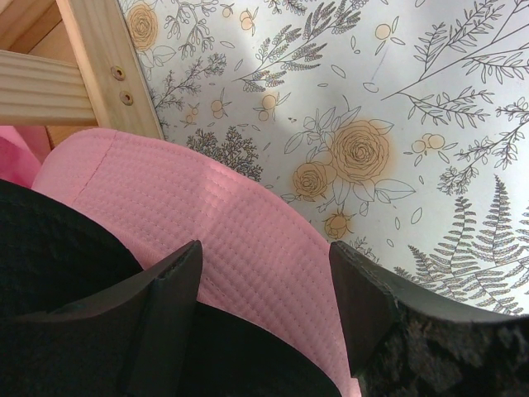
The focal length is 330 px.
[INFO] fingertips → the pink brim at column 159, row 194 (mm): 58
